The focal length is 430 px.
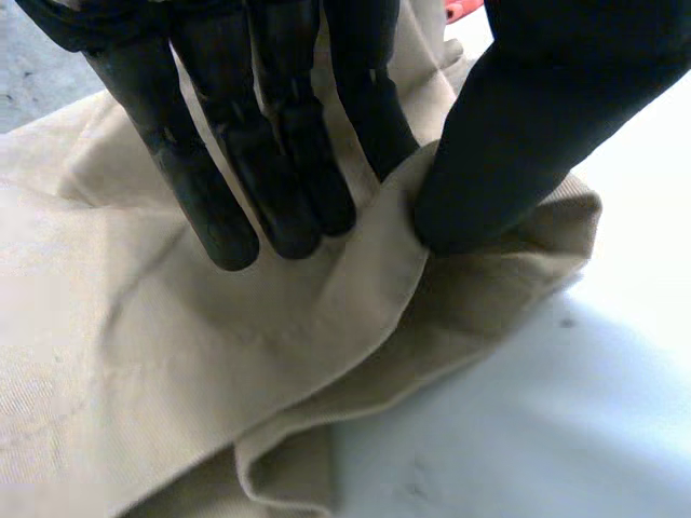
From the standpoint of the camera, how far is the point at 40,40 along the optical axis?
1.841ft

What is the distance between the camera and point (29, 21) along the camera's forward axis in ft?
1.811

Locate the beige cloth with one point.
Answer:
(216, 345)
